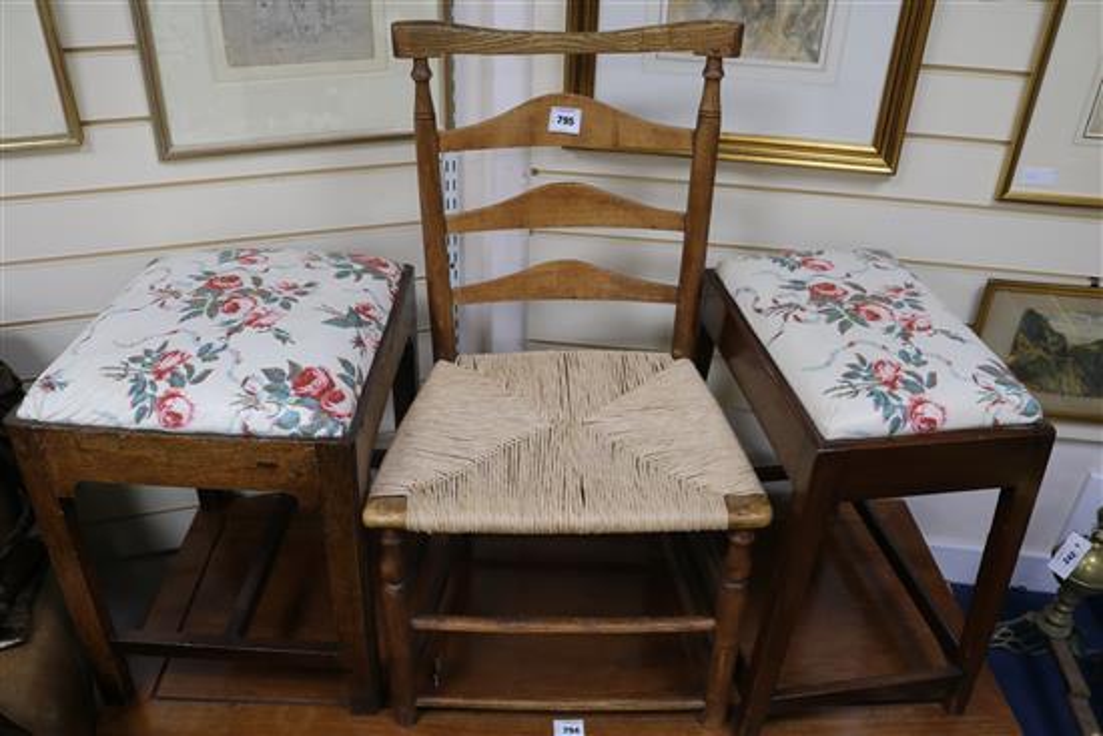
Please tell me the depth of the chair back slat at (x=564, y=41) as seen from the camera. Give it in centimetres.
I'd say 173.8 centimetres.
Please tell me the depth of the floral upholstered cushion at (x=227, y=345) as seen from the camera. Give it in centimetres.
I'd say 160.7 centimetres.
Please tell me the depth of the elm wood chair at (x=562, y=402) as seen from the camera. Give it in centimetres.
I'd say 177.9 centimetres.
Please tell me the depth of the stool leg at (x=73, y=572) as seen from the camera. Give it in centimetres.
I'd say 164.7 centimetres.
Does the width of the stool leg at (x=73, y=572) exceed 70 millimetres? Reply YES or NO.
NO.
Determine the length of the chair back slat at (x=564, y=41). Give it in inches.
I'd say 17.2 inches.
